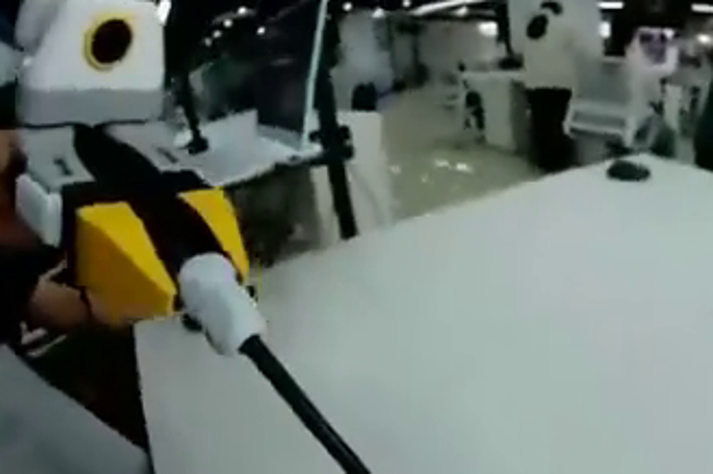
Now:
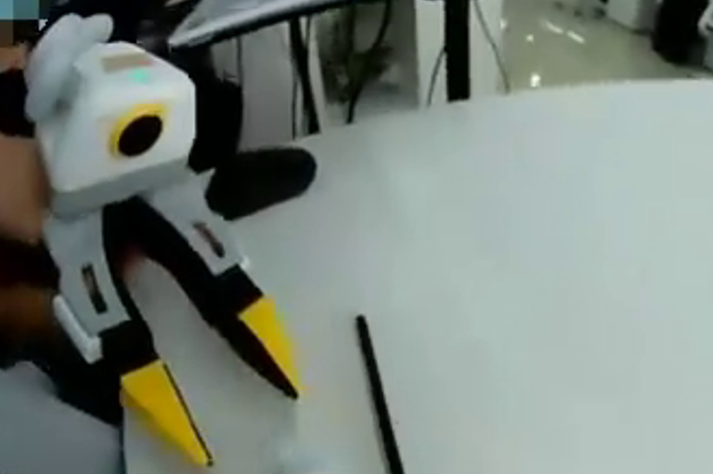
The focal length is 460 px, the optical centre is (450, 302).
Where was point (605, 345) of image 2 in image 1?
[446, 357]
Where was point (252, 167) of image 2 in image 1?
hidden
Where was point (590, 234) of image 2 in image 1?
[435, 304]
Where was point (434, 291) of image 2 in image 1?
[338, 350]
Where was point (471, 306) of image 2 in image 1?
[361, 354]
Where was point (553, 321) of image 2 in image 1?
[412, 352]
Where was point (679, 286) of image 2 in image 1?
[496, 318]
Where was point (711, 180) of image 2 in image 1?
[528, 252]
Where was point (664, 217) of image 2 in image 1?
[488, 283]
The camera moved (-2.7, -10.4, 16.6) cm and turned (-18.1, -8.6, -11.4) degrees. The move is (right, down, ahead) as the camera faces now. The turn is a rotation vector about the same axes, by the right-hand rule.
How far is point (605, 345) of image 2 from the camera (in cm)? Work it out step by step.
Same point in image 1: (446, 357)
Lens distortion: too large to triangulate
Estimated depth ≈ 26.0 cm
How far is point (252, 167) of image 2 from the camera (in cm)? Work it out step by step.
Same point in image 1: hidden, so can't triangulate
Estimated depth ≈ 34.5 cm
